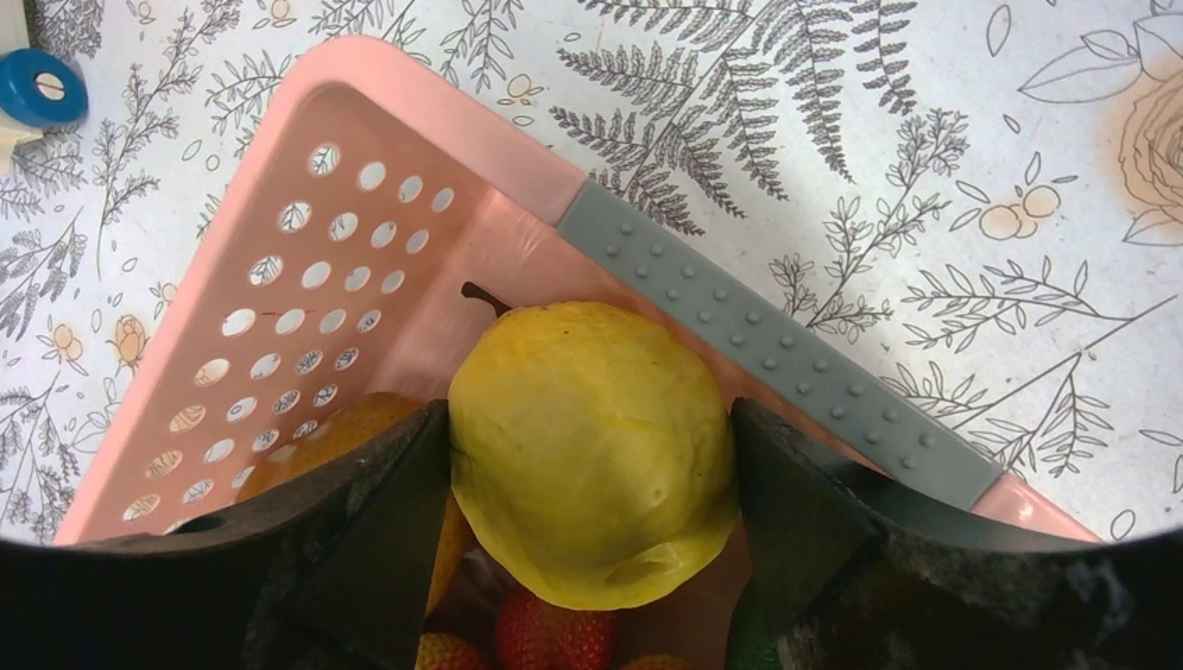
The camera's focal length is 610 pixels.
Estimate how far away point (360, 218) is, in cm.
15.3
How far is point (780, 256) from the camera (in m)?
0.173
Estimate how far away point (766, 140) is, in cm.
17.2
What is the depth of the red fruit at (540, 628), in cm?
15.8
